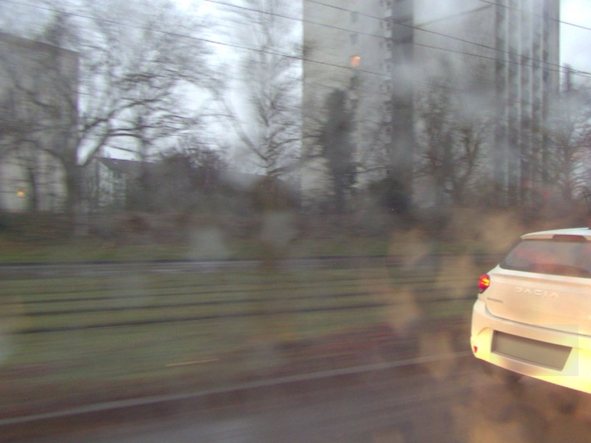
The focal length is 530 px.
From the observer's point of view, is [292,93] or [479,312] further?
[292,93]

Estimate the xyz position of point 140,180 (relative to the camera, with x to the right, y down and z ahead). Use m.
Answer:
(-8.41, -2.13, 29.20)

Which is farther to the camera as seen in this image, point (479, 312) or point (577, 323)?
point (479, 312)

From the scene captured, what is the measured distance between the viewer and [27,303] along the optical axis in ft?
29.6

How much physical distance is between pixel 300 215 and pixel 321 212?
6.19 ft

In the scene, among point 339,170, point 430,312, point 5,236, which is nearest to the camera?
point 430,312

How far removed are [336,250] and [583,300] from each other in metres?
23.6

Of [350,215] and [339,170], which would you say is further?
[339,170]

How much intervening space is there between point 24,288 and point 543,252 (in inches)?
413

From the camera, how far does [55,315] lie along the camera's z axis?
25.5 feet

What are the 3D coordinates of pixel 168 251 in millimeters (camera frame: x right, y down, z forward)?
(-5549, 1275, 23525)

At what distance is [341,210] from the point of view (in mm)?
33605

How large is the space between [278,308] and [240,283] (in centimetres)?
688

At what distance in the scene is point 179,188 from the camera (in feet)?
100

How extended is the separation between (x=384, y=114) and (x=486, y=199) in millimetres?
12007

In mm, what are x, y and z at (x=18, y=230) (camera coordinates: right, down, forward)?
(-11873, 387, 23265)

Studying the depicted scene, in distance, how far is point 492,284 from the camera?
12.3 ft

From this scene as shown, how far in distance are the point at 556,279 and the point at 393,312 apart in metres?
4.63

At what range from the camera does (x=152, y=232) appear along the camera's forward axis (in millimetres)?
25468

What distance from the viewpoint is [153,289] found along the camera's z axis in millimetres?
10889

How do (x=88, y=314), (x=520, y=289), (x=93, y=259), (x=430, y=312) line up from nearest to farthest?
1. (x=520, y=289)
2. (x=430, y=312)
3. (x=88, y=314)
4. (x=93, y=259)

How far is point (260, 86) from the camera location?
224 inches

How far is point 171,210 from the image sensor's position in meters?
27.6
